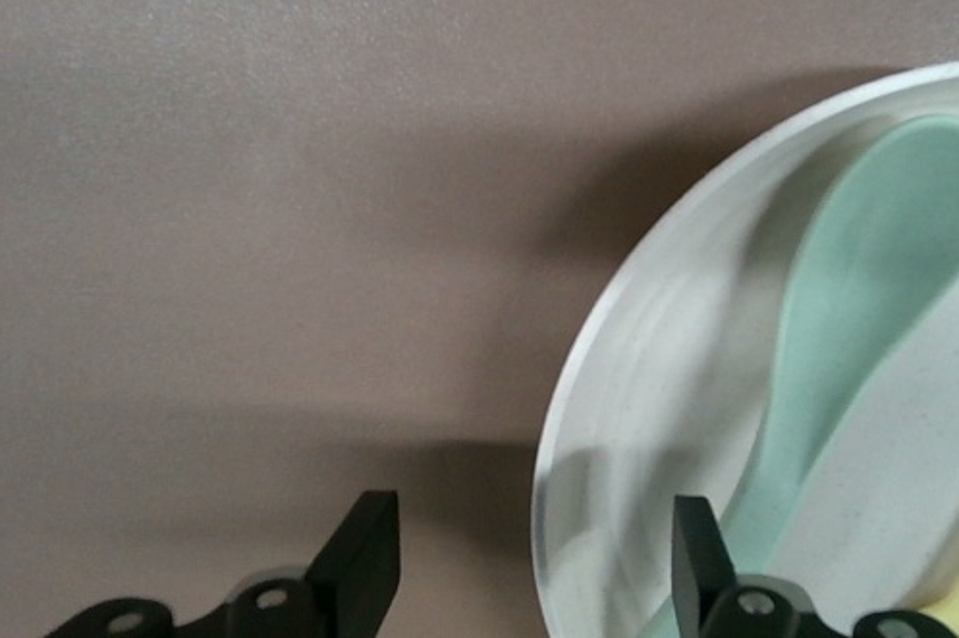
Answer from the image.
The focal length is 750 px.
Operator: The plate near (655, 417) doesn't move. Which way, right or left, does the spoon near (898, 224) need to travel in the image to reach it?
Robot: left
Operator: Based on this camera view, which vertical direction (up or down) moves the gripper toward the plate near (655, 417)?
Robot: up
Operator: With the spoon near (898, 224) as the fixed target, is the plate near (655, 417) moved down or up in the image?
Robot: up
